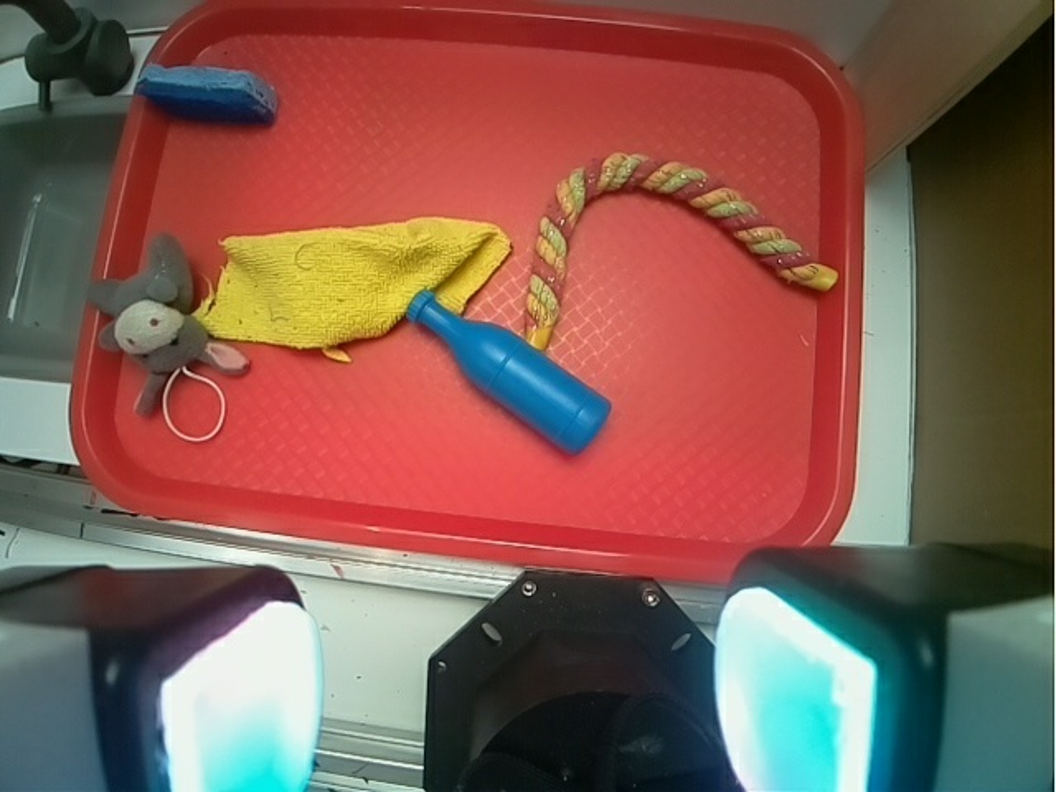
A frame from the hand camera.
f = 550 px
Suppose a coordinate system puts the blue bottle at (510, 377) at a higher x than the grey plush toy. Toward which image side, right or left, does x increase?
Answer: Right.
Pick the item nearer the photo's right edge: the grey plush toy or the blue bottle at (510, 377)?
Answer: The blue bottle.
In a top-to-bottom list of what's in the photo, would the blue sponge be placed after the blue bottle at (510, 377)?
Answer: No.
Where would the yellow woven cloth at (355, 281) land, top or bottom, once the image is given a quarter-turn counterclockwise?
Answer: Bottom.
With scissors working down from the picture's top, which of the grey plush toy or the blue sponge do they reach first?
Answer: The blue sponge.
